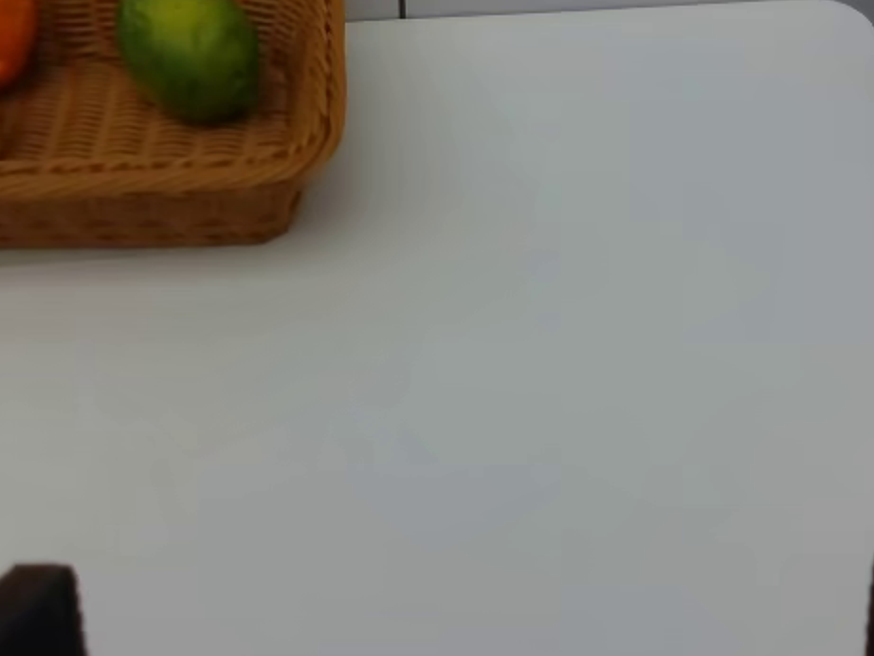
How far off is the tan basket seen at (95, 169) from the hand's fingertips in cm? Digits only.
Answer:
40.1
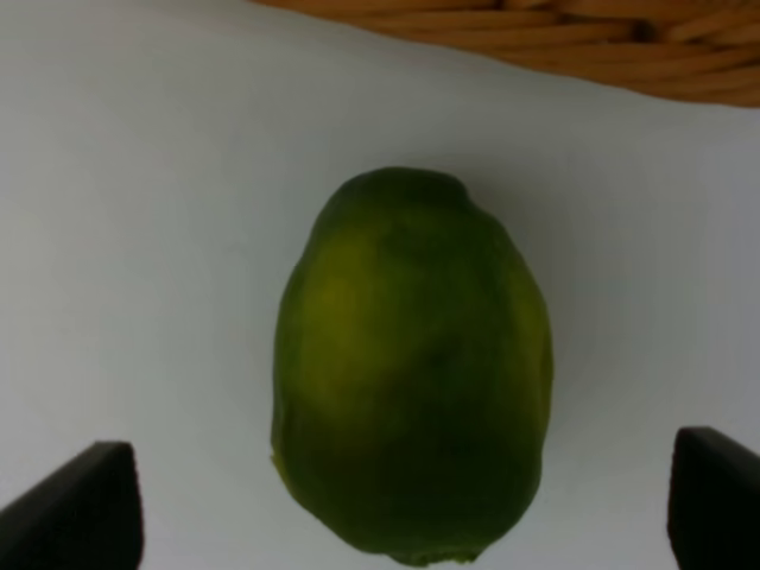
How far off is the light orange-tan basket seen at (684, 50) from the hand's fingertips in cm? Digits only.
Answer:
8.7
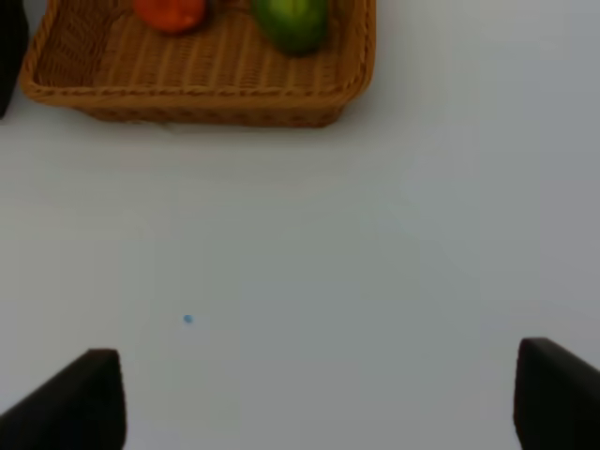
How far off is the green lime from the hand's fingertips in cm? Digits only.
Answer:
43.1
